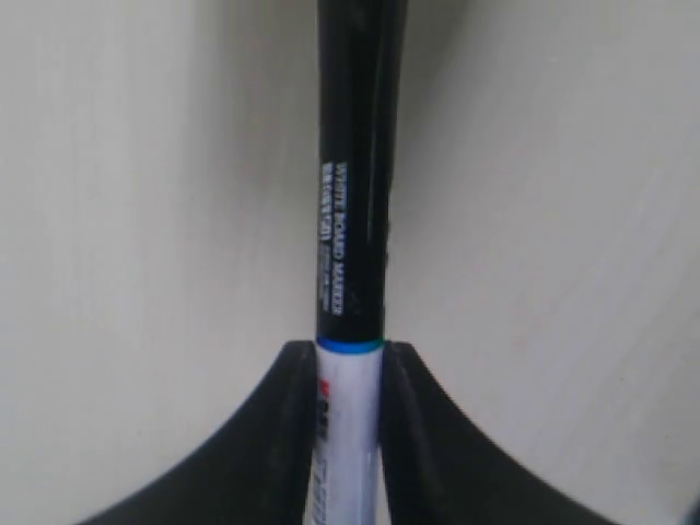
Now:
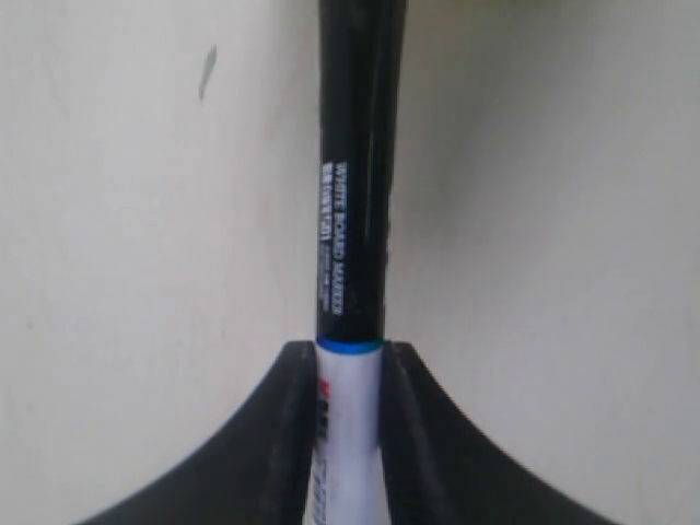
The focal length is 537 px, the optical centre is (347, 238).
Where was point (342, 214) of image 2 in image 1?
moved
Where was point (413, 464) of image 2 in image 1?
on the gripper
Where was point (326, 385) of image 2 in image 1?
moved
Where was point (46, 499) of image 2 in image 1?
out of view
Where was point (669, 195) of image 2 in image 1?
out of view
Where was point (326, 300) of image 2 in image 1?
moved
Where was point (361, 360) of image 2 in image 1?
moved
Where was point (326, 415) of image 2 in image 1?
moved
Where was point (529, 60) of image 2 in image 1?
out of view
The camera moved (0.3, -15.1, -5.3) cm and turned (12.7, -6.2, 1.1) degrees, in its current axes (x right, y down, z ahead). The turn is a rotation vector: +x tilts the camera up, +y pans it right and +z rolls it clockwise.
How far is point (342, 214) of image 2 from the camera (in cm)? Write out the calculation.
Same point in image 1: it moved, so can't triangulate
Estimated depth: about 9.7 cm
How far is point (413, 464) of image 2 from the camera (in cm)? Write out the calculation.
Same point in image 1: it moves with the camera, so can't triangulate
Estimated depth: about 7.5 cm
